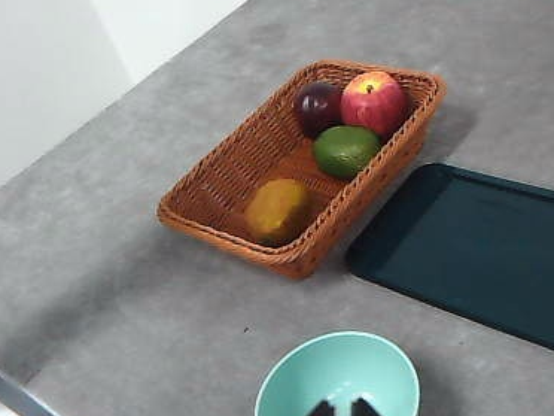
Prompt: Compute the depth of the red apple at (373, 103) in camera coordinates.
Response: around 68.8 cm

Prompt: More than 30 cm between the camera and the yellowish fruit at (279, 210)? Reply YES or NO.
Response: YES

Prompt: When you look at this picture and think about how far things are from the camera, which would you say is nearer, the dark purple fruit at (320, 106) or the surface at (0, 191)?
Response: the dark purple fruit at (320, 106)

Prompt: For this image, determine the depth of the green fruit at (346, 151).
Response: around 67.4 cm

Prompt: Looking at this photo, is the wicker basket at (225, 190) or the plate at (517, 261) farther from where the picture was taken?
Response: the wicker basket

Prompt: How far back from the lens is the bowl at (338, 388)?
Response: around 51.0 cm

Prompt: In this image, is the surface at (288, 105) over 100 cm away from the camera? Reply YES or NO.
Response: NO

